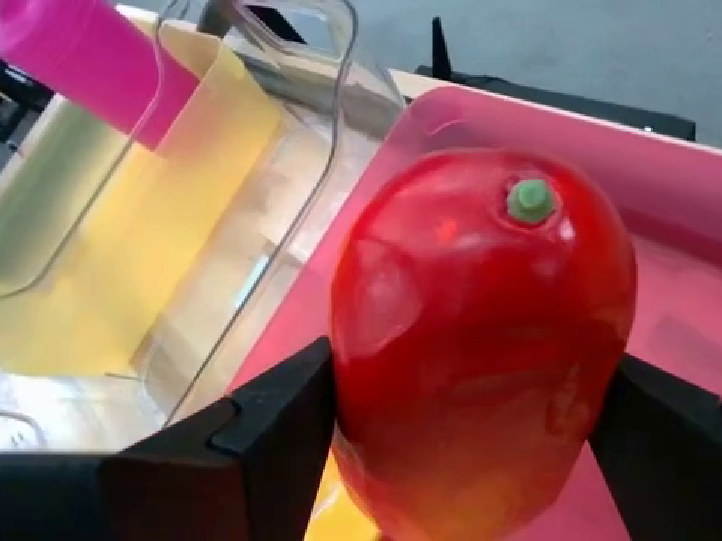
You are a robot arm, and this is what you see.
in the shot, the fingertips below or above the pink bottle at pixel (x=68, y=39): below
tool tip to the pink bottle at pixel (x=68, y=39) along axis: 9.6 inches
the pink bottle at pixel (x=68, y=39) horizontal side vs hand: left
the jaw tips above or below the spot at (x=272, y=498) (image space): above
